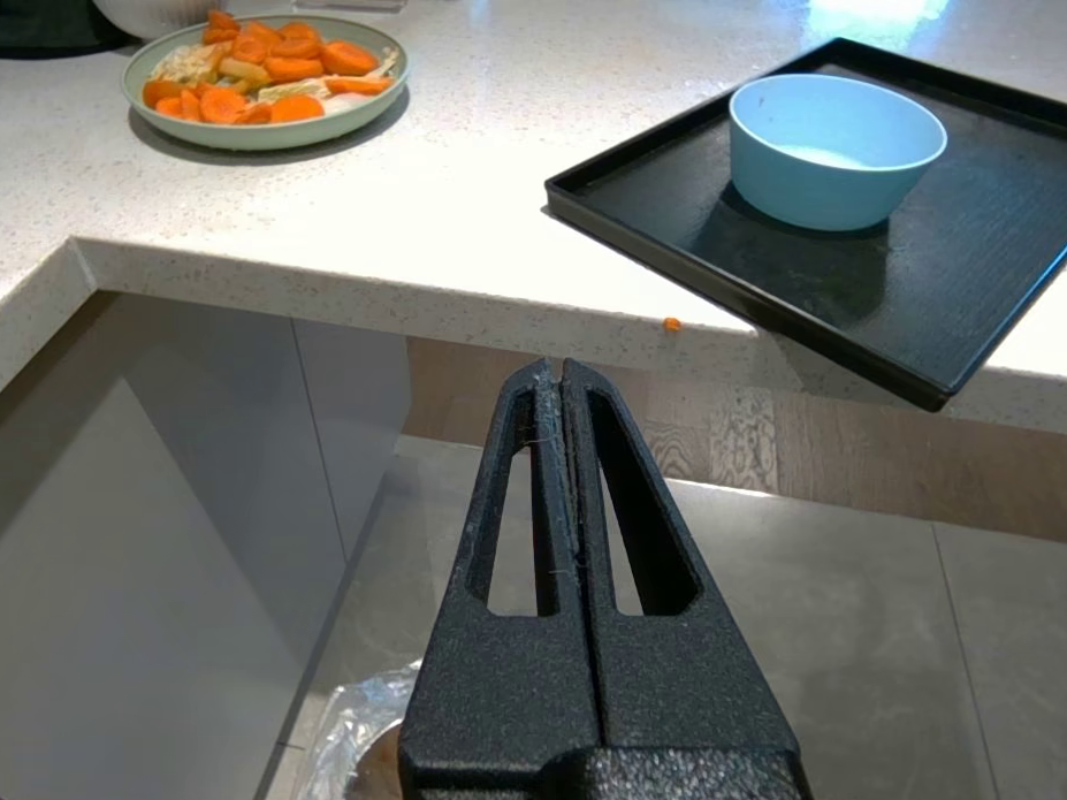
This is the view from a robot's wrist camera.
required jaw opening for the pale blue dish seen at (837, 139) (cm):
10.0
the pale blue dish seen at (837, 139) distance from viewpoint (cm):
47.2
